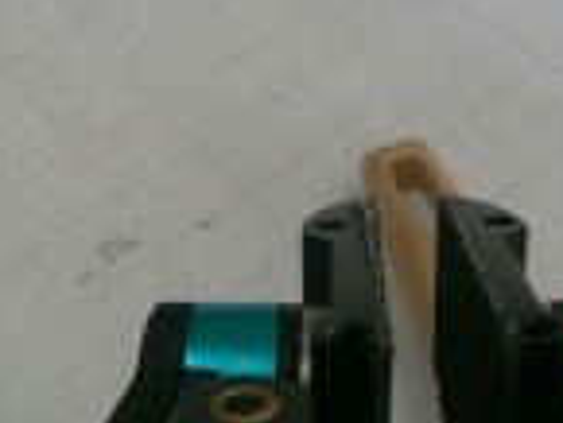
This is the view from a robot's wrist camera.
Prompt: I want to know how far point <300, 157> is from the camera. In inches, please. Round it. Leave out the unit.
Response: 8

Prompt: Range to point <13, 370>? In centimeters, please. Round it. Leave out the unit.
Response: 18

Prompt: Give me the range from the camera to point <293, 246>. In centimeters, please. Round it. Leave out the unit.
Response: 19

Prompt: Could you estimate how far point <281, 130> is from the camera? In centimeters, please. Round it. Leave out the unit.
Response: 21

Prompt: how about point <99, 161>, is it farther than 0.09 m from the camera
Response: Yes

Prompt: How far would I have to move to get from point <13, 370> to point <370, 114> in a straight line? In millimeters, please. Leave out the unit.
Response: 102

